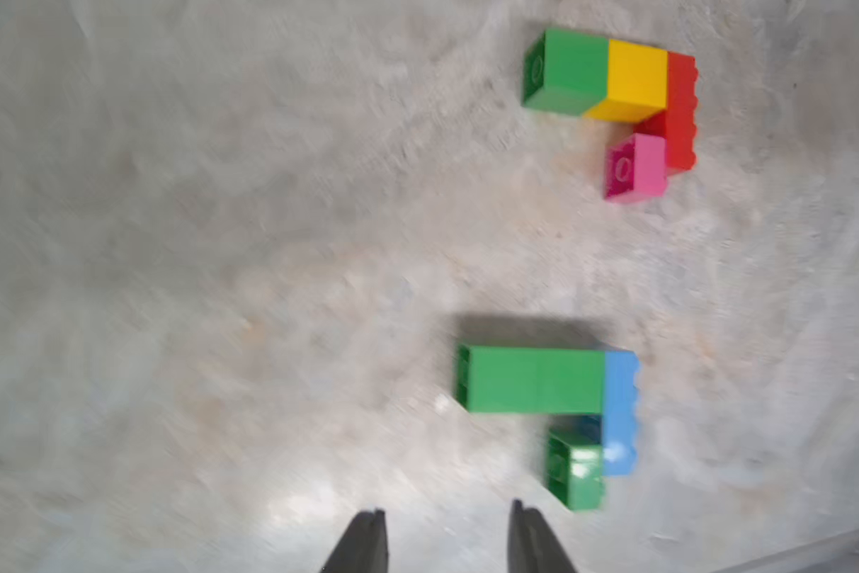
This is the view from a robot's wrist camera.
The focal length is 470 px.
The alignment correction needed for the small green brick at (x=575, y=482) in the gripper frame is 0.069 m right and 0.130 m down.
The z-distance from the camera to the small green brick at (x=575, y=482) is 0.257 m.
